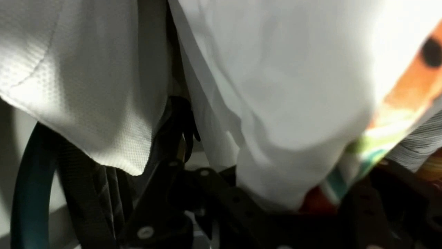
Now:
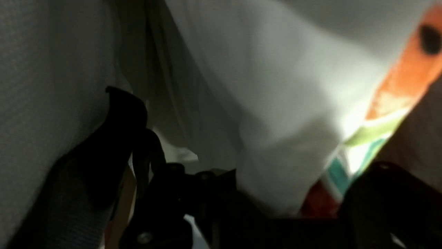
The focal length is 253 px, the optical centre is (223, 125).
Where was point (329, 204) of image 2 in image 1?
on the gripper
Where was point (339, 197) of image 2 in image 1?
on the gripper
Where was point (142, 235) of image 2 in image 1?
on the gripper
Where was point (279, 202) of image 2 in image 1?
on the gripper
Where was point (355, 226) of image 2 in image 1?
on the gripper
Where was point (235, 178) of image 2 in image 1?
on the gripper
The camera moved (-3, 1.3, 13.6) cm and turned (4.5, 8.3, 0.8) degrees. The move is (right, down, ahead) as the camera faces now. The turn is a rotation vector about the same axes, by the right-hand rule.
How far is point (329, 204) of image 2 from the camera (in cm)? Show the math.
Same point in image 1: it moves with the camera, so can't triangulate
Depth by eye ≈ 9.2 cm
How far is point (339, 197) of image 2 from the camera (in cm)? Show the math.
Same point in image 1: it moves with the camera, so can't triangulate
Depth by eye ≈ 9.5 cm
